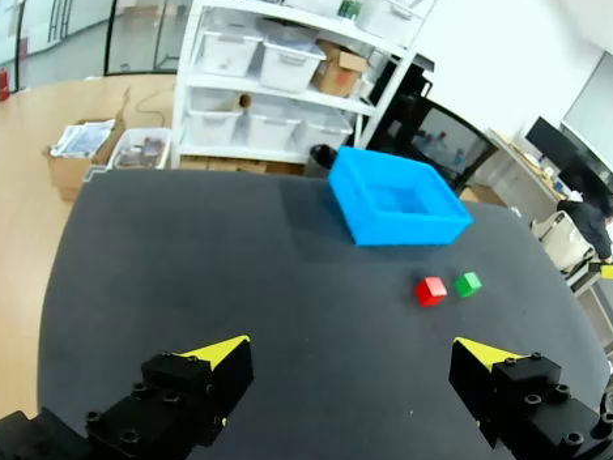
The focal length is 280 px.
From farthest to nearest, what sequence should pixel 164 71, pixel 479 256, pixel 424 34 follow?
1. pixel 164 71
2. pixel 424 34
3. pixel 479 256

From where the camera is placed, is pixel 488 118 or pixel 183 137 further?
pixel 488 118

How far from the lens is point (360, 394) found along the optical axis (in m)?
0.246

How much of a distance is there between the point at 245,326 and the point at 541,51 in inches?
134.29

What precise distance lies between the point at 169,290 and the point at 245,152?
137.1 cm

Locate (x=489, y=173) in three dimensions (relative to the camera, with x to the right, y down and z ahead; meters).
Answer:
(2.158, -0.715, 2.728)

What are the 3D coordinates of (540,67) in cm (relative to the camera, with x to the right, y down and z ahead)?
(238.1, -182.6, 174.8)

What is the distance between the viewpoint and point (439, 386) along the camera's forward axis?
271 mm

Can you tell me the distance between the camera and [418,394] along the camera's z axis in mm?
259

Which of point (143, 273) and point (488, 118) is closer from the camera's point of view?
point (143, 273)

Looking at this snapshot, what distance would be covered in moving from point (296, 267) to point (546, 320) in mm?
576

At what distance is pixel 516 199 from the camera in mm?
2577

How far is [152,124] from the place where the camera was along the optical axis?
1719mm

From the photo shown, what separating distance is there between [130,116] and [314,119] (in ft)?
4.814

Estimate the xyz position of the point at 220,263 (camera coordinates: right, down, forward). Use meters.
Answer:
(-0.101, 0.038, 0.309)

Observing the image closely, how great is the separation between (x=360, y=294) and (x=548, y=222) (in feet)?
6.708

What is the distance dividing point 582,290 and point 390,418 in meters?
2.678

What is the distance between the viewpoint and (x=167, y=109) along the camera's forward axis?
192.8cm

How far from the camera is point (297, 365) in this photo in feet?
0.829

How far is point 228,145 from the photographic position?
4.851ft

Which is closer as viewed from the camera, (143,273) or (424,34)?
(143,273)

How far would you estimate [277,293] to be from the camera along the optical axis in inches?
12.05

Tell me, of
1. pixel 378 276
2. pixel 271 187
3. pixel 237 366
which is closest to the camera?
pixel 237 366
